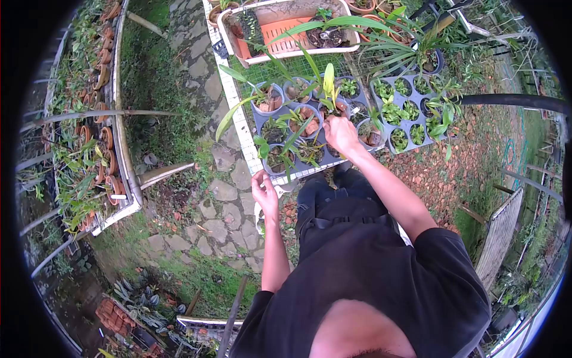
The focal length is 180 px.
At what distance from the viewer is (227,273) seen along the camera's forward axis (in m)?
1.539

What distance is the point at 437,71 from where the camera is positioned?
508 millimetres

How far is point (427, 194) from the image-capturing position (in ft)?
4.575

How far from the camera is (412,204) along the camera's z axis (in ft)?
1.106

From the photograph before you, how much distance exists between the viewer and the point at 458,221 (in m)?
1.450

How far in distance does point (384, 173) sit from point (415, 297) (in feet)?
0.935

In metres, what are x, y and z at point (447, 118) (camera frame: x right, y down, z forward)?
(0.526, -0.226, 0.450)

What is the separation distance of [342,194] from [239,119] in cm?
45.6

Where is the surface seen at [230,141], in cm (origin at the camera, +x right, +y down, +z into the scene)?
(-47.9, -29.9, 124.6)

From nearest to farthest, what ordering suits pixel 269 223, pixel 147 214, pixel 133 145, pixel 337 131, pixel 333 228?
pixel 333 228
pixel 337 131
pixel 269 223
pixel 133 145
pixel 147 214

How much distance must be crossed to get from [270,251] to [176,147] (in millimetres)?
1292

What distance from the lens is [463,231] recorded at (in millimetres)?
1465

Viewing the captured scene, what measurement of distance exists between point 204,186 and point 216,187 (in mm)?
110

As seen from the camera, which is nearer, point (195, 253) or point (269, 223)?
point (269, 223)

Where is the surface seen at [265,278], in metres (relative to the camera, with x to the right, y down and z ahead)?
(-0.083, 0.255, 0.443)

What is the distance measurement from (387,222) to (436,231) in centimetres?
13.6

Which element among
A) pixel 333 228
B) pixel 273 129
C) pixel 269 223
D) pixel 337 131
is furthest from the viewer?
pixel 273 129

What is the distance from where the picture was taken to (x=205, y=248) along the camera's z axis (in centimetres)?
146.9

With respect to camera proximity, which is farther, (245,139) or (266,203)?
(245,139)

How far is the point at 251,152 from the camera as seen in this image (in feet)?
2.133

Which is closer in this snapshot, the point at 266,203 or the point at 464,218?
the point at 266,203

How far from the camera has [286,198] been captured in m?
1.380

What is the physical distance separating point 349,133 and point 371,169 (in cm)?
10.9
